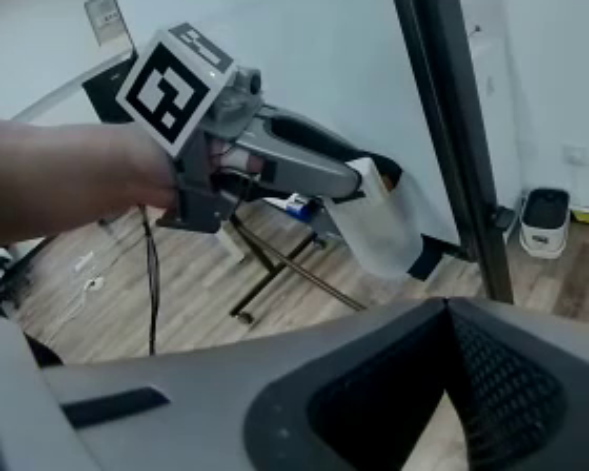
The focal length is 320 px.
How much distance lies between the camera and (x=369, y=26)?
0.202m

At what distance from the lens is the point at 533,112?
83.5 cm

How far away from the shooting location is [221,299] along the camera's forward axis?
1.936 m

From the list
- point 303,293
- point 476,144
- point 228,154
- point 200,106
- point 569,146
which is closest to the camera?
point 476,144

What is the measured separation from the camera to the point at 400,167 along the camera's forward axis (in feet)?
0.947

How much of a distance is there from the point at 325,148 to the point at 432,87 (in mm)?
135

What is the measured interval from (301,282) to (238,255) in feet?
1.740

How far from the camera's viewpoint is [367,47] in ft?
0.719

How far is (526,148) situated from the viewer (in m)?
0.959

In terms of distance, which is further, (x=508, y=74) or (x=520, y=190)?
(x=520, y=190)

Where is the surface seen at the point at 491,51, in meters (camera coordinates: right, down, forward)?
(0.594, -0.588, 0.761)

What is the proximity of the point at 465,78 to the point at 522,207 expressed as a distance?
115.5 centimetres

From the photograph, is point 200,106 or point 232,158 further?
point 232,158

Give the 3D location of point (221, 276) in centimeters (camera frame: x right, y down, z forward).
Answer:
(-42.9, 24.3, 206.1)

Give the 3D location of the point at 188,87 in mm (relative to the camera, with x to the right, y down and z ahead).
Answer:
(-79, -95, 217)

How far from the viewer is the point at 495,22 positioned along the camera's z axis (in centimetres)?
72.8

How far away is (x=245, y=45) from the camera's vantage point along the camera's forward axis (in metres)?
0.378

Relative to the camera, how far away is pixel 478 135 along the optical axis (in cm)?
19.6

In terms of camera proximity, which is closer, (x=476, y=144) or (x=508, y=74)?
(x=476, y=144)

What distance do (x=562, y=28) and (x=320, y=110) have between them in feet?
2.926

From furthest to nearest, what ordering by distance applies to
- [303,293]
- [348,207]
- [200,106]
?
1. [303,293]
2. [348,207]
3. [200,106]

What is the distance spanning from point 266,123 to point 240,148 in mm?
47

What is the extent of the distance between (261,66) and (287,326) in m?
1.345
